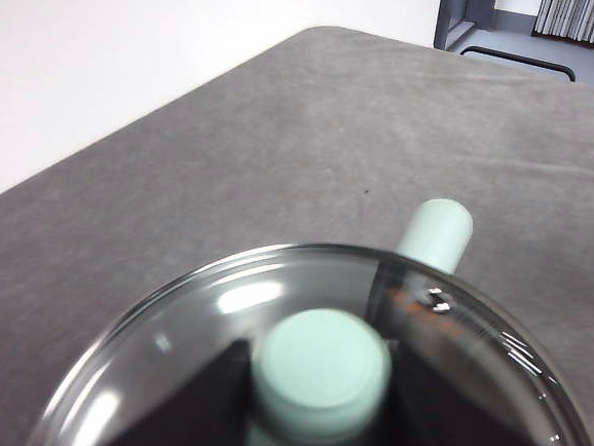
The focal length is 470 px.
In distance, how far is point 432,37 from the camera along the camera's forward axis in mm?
1288

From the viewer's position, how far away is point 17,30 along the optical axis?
1.356 ft

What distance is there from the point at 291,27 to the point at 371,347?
2.322 feet

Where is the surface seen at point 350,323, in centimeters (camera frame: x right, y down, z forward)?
(1.3, 2.4, 11.2)

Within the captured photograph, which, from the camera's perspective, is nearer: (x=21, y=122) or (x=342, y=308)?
(x=342, y=308)

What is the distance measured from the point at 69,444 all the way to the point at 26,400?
7.46 inches

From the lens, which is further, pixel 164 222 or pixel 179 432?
pixel 164 222

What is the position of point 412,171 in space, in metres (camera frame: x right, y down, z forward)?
(0.118, -0.053, 0.474)

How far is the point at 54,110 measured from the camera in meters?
0.47

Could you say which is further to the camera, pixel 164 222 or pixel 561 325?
pixel 164 222

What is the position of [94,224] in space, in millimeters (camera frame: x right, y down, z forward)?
(-177, 2, 418)

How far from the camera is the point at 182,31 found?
560mm

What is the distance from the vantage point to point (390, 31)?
1041 mm

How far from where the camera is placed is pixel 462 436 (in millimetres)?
72

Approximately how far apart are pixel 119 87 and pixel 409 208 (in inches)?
13.22

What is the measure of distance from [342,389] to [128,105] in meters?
0.51

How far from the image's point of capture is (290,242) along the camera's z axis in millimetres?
400

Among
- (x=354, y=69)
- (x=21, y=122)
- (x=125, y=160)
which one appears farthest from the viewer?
(x=354, y=69)

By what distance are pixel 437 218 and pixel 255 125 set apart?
1.131ft

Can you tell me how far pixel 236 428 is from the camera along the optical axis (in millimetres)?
101

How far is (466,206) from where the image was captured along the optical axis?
17.04 inches

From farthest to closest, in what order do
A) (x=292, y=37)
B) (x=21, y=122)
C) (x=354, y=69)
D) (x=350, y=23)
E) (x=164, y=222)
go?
1. (x=350, y=23)
2. (x=292, y=37)
3. (x=354, y=69)
4. (x=21, y=122)
5. (x=164, y=222)

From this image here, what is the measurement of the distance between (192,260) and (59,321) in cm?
10.3
